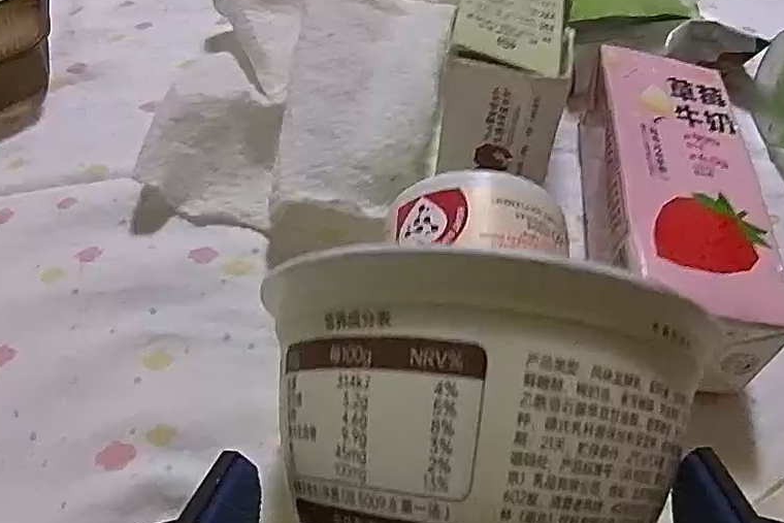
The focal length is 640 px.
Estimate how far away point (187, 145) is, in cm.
19.6
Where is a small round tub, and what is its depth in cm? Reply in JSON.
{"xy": [481, 221], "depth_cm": 13.8}
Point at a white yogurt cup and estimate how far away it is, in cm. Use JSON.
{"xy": [486, 427], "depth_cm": 8.7}
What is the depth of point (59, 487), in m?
0.141
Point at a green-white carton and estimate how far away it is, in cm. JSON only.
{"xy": [517, 35], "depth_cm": 15.5}
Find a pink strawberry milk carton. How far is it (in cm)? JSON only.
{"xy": [682, 180], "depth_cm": 18.2}
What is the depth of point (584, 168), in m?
0.225
